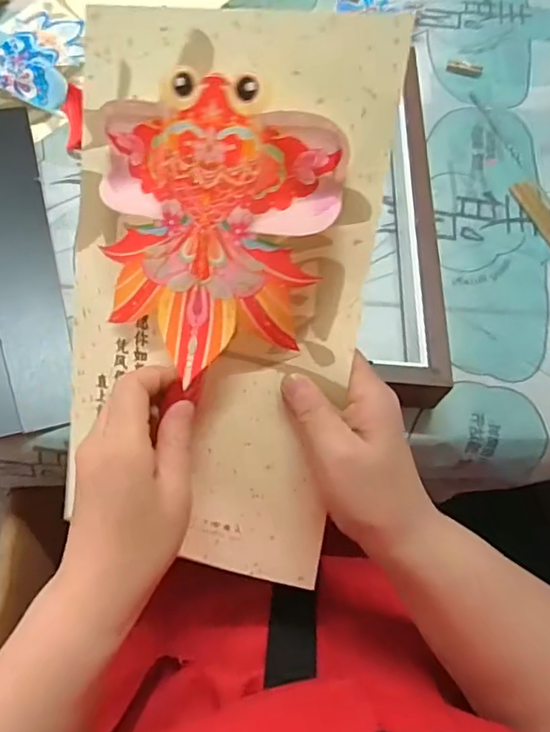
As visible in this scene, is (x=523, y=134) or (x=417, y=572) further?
(x=523, y=134)

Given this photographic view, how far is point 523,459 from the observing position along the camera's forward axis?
0.429m

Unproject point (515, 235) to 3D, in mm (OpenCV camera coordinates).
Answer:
(203, -116, 490)

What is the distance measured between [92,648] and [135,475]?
0.265ft

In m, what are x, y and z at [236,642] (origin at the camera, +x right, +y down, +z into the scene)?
(-0.029, 0.183, 0.392)

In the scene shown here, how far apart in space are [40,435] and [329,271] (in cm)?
24.8

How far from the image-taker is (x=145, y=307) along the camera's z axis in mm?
310

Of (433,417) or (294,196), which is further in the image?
(433,417)

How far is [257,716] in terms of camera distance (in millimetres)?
299

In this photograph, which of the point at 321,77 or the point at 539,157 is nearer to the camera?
the point at 321,77

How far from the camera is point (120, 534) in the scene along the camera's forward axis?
0.271 metres

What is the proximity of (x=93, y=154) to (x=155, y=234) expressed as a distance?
67mm

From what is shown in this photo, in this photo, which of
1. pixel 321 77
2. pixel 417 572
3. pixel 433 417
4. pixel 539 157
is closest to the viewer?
pixel 321 77

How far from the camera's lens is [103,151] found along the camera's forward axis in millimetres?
300

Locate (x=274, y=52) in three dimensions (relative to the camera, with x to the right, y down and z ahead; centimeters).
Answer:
(-0.1, -16.1, 26.7)

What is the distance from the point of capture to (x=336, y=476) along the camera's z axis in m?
0.298

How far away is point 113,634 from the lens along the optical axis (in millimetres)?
271

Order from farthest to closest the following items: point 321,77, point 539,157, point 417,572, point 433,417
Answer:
point 539,157, point 433,417, point 417,572, point 321,77

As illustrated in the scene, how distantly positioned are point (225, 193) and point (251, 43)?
78mm

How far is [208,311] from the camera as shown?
29.9 centimetres

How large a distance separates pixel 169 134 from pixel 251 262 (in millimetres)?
78

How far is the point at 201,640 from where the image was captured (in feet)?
1.309

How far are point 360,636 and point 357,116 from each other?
0.339 m
